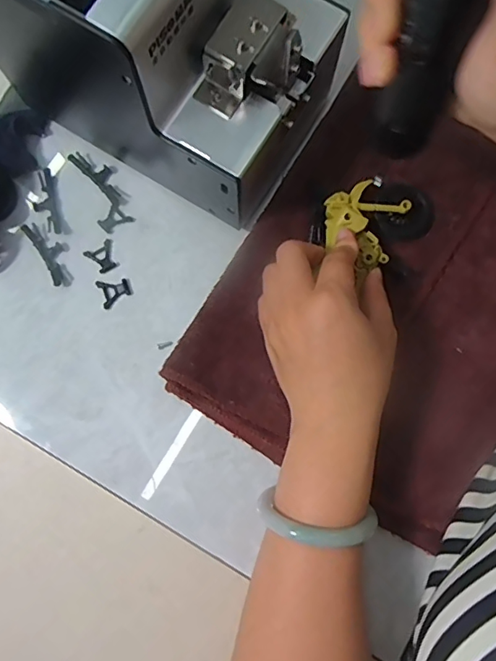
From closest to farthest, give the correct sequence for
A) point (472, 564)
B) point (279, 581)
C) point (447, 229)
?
point (472, 564), point (279, 581), point (447, 229)

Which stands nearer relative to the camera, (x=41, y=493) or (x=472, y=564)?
(x=472, y=564)

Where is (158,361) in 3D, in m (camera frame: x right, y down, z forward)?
(-0.061, 0.021, 0.336)

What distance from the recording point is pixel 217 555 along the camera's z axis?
12.46 inches

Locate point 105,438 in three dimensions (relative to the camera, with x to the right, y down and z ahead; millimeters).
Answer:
(-94, 72, 328)

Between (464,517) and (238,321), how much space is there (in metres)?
0.18

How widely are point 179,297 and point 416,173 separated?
189mm

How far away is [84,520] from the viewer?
323 mm

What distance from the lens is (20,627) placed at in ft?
1.03

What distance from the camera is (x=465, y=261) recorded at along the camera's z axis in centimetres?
34.5

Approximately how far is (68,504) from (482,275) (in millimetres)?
319

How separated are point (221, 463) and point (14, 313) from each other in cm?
17.6

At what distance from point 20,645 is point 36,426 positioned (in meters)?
0.14

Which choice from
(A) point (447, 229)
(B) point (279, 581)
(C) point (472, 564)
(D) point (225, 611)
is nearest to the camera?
(C) point (472, 564)

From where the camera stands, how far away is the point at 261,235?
1.114 feet

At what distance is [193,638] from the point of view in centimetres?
30.9

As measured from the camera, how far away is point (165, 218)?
355mm

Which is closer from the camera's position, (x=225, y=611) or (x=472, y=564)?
(x=472, y=564)

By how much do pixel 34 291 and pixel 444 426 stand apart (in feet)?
0.94

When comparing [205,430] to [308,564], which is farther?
[205,430]

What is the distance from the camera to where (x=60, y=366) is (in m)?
0.34

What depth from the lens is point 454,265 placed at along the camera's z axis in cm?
34.4

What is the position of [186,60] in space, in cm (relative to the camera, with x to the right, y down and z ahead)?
(-3.5, -15.3, 27.9)
